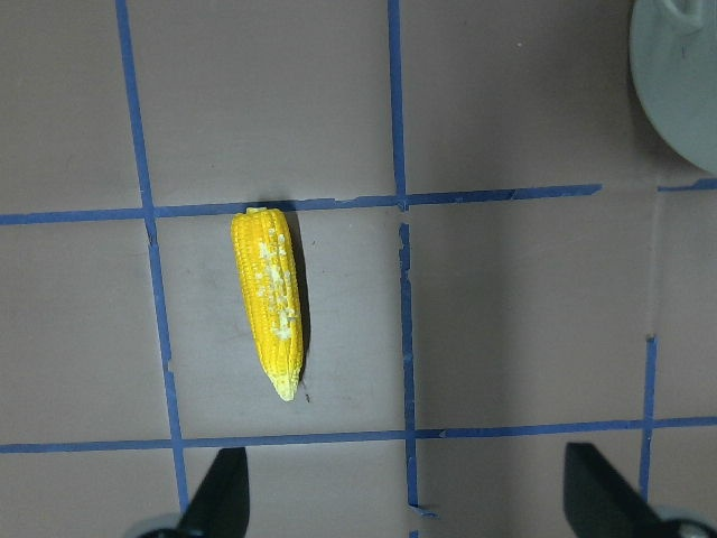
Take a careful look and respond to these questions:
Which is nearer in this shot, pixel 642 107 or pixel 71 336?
pixel 642 107

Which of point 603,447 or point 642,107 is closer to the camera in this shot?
point 642,107

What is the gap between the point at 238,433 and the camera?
0.54 metres

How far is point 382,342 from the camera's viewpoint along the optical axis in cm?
51.7

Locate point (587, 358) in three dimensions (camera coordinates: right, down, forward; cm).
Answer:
(22.3, 9.0, 51.6)

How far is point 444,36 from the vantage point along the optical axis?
459mm

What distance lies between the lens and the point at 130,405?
0.54 m

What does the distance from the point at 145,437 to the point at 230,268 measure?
8.12 inches

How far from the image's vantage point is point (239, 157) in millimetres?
484

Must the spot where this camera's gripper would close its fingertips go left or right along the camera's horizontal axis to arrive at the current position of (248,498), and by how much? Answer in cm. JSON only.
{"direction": "left", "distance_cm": 4.5}

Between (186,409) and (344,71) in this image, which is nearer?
(344,71)

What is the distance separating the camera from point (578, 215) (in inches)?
19.22

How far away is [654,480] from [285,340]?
0.41 metres

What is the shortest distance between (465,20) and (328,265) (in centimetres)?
25.2

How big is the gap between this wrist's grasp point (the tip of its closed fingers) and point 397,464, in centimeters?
41.1

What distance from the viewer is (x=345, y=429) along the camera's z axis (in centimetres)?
53.7

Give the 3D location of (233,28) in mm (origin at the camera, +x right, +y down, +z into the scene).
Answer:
(-115, -213, 461)

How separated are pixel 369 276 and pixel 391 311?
1.63 inches

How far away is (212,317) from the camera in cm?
51.6

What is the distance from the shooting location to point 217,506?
0.386 feet

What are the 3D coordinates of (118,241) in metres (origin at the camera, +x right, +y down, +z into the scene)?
(-0.237, -0.026, 0.501)

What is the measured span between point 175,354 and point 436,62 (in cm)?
37.8

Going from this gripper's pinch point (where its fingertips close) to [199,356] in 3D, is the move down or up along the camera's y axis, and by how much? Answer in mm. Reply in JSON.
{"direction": "down", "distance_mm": 31}

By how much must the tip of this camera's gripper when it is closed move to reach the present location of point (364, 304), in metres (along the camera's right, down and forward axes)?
(-0.011, -0.023, 0.349)

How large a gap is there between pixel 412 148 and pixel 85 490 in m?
0.50
